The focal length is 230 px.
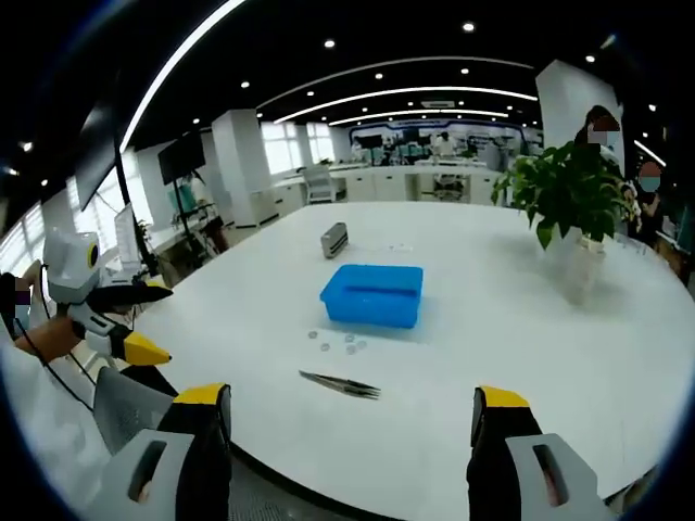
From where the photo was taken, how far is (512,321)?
1.056 feet

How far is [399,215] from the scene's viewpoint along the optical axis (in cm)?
89.6

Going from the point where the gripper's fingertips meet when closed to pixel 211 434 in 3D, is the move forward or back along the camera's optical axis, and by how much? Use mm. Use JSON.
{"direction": "back", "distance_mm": 66}

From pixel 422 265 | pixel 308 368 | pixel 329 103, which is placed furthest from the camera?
pixel 329 103

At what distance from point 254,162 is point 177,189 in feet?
9.508

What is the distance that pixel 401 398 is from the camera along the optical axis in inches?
10.04

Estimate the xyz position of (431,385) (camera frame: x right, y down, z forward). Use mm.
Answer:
(106, 141, 263)

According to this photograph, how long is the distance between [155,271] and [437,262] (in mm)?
1039

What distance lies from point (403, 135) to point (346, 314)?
18.766 ft

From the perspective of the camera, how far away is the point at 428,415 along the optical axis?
22.8 centimetres

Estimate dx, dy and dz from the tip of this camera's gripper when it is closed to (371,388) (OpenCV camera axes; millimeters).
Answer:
(24, 83, 151)

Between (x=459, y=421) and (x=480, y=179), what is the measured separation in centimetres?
262.4

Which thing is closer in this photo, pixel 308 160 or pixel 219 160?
pixel 219 160

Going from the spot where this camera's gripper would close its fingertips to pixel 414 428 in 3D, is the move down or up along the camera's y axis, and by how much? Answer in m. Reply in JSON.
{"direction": "down", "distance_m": 0.112}

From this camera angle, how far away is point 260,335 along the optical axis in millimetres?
392

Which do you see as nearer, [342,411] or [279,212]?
[342,411]

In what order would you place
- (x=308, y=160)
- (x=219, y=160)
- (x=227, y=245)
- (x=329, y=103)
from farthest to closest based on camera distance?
1. (x=308, y=160)
2. (x=329, y=103)
3. (x=219, y=160)
4. (x=227, y=245)

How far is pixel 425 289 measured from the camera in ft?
1.465

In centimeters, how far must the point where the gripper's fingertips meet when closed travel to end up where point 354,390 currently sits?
17.5

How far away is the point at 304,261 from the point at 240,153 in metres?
3.966

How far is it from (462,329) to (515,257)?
0.330 meters

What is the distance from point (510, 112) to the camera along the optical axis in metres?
3.405

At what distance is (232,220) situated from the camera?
4425 mm

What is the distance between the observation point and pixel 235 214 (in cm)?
411.8

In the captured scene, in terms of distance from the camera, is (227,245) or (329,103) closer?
(227,245)

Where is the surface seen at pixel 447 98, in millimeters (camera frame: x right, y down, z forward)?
(2294, -4221, 3798)

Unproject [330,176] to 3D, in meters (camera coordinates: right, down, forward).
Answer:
(-0.261, -1.341, 2.829)
